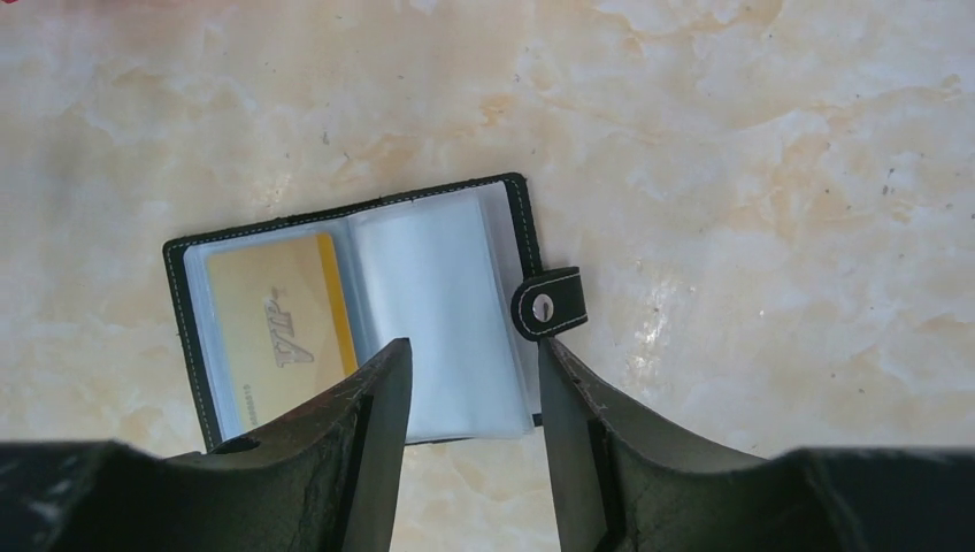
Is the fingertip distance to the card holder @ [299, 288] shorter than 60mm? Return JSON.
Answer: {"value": false}
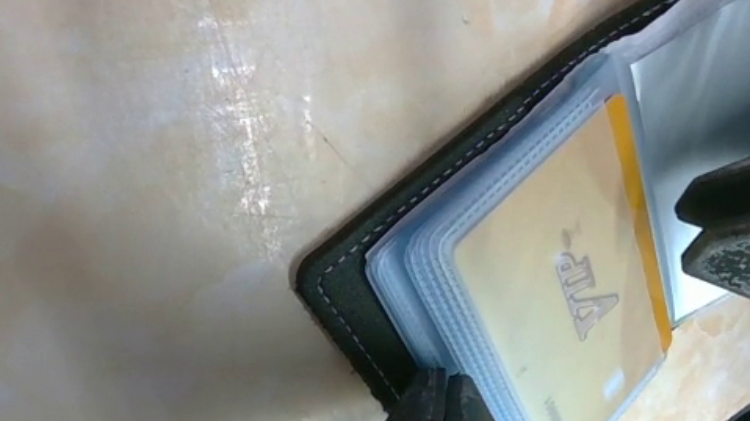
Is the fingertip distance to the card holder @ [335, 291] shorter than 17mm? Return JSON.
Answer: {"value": false}
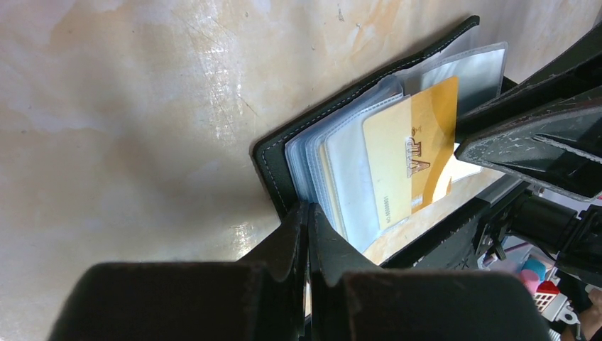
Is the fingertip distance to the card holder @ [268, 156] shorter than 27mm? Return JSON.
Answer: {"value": false}
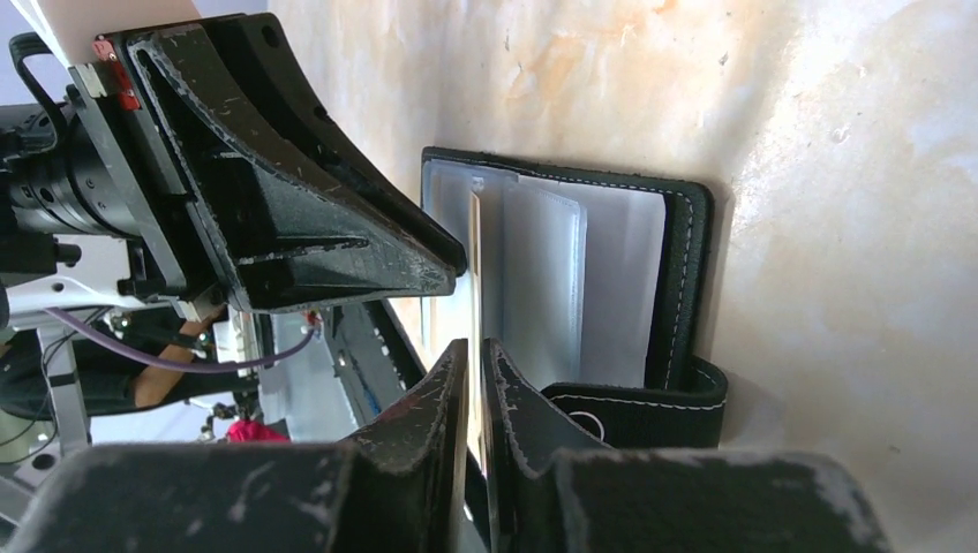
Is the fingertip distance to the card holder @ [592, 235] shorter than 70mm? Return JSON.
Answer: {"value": true}
